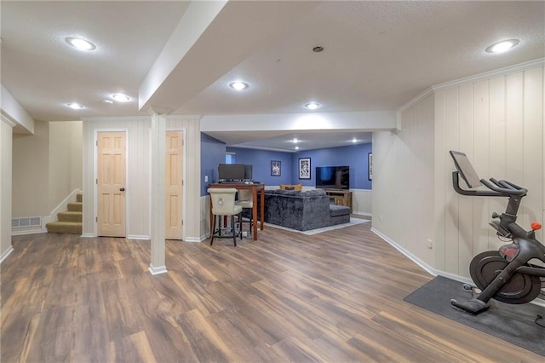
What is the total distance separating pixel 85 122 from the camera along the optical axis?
4613 millimetres

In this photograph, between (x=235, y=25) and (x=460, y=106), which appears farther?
(x=460, y=106)

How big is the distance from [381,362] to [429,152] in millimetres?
2502

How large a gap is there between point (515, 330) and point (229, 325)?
89.2 inches

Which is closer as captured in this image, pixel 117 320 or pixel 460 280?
pixel 117 320

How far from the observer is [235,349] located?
5.38 feet

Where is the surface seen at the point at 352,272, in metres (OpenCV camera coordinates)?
(1.02, 1.15, 2.97)

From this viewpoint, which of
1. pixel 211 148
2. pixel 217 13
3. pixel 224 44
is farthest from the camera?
pixel 211 148

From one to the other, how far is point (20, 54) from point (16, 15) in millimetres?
742

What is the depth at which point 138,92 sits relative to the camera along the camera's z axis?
10.2 ft

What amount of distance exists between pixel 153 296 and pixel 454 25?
3451 millimetres

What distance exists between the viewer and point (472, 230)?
264 centimetres

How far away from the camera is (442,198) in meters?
2.86

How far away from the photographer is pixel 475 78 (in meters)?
2.58

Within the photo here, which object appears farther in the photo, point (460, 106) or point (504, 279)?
point (460, 106)

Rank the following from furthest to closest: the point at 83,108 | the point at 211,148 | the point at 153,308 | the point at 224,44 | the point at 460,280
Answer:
1. the point at 211,148
2. the point at 83,108
3. the point at 460,280
4. the point at 153,308
5. the point at 224,44

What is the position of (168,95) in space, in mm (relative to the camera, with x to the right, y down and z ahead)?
(-1075, -890, 2424)

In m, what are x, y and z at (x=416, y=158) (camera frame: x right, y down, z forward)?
(2.04, -0.33, 3.32)

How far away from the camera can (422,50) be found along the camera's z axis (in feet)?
6.64

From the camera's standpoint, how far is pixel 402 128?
377cm

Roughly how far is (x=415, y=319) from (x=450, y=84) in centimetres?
256

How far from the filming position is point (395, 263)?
128 inches

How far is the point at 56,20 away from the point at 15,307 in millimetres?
2456
